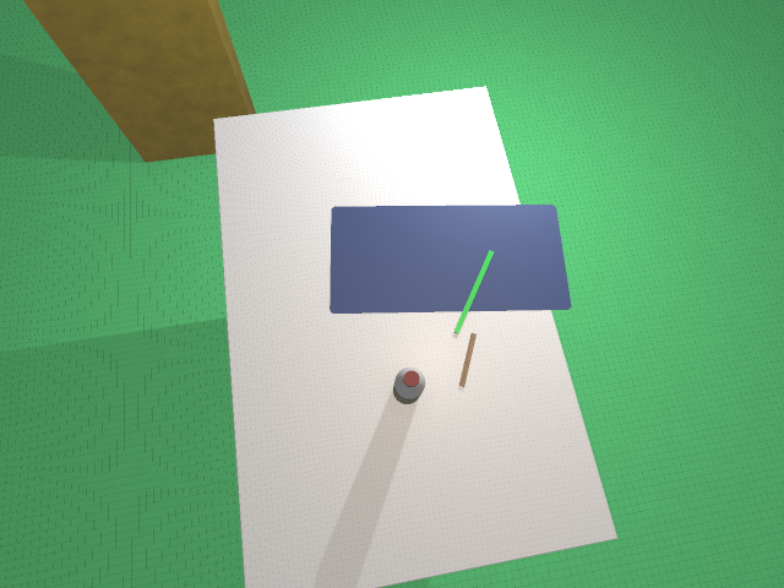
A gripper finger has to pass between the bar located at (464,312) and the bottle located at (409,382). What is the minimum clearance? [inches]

5.5 inches.

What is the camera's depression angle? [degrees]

71 deg.

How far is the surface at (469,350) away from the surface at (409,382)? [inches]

9.1 inches.

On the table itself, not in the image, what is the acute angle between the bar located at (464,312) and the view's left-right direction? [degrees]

65 deg.

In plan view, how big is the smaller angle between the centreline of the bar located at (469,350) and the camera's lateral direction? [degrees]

74 deg.

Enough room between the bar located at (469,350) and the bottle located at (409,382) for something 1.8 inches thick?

Yes.

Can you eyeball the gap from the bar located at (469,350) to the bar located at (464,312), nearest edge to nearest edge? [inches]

1.0 inches.

